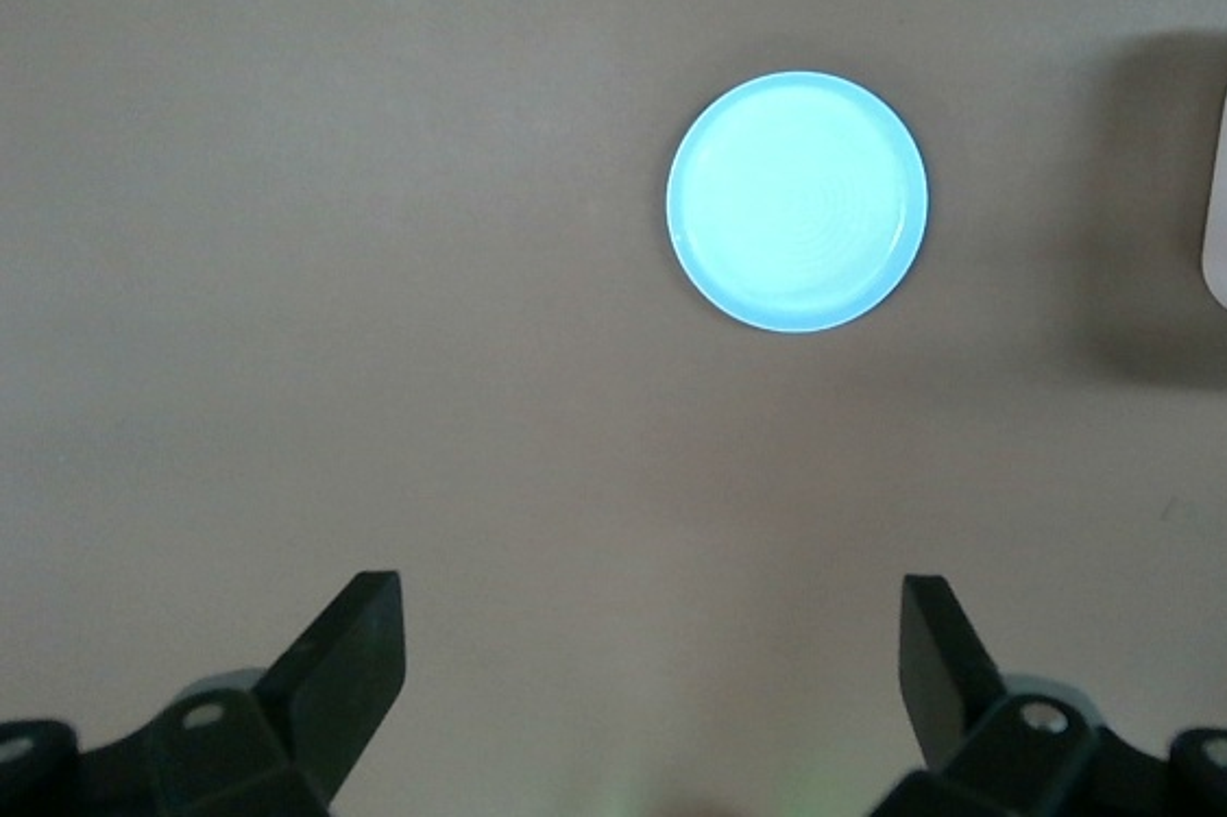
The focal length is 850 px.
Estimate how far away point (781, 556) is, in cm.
66.8
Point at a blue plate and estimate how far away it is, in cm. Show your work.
Pixel: (796, 184)
Endpoints: (704, 294), (889, 109)
Span in the image = √((889 - 704)² + (294 - 109)²) = 262 px
Actual span ≈ 18.6 cm
Depth = focal length × actual span / span in the image = 850 × 18.6 / 262 = 60.3 cm
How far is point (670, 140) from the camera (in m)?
0.62
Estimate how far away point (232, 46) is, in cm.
62.0
